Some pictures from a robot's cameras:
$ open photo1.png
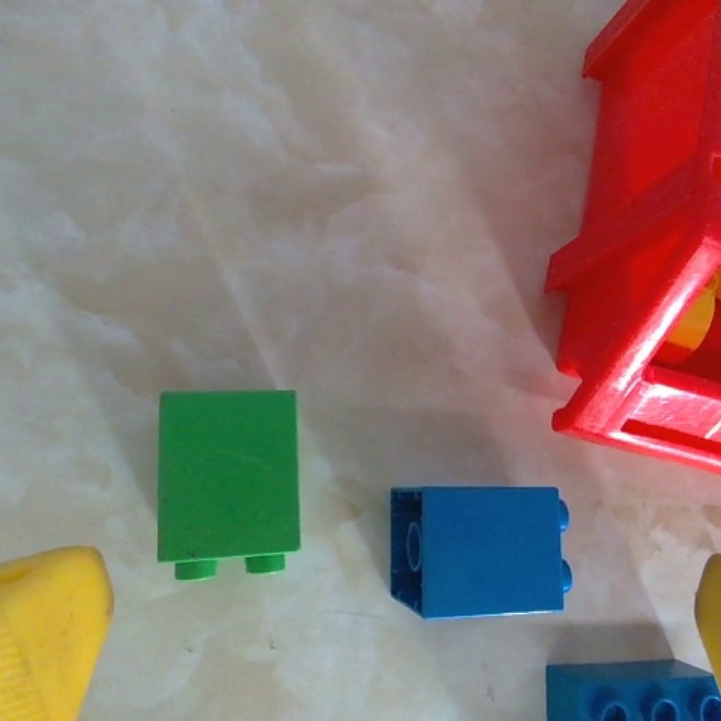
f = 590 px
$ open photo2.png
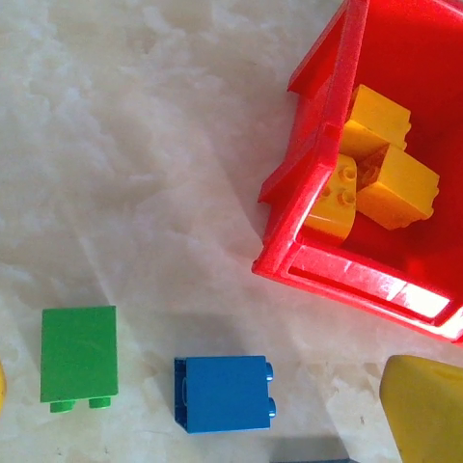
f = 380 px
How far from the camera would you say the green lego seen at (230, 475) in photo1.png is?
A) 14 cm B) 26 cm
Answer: A
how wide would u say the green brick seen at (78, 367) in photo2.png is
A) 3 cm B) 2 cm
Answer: A
